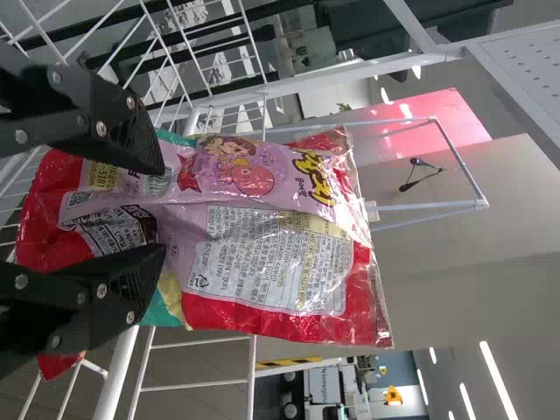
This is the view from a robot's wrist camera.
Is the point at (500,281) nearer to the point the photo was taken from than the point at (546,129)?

No.

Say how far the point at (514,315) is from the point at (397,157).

~0.90 metres.

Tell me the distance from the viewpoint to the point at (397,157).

~1.75 metres.

